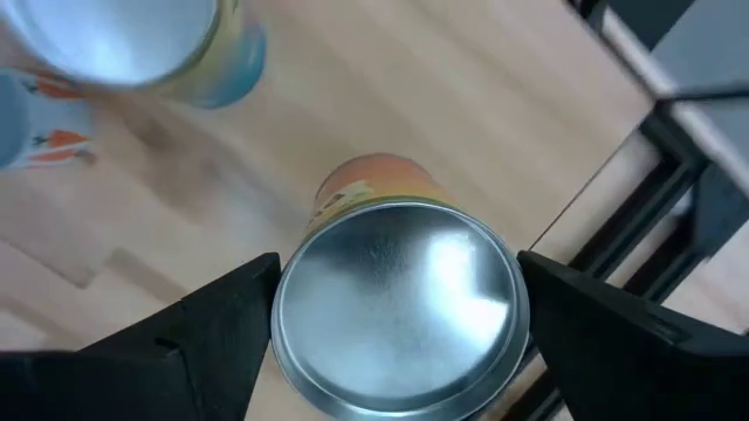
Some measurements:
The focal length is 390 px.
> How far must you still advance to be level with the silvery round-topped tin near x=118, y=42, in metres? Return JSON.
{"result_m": 0.043}
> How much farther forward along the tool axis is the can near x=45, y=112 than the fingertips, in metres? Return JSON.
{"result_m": 0.117}
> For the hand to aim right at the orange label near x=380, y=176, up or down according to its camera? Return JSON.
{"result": "up"}
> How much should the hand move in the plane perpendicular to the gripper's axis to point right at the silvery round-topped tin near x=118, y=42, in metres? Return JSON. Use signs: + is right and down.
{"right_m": -0.095, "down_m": -0.064}
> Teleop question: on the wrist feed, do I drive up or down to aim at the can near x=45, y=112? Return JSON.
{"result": "up"}
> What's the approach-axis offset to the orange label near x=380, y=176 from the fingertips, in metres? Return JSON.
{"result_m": 0.014}
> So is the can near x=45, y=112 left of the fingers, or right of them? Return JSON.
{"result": "left"}
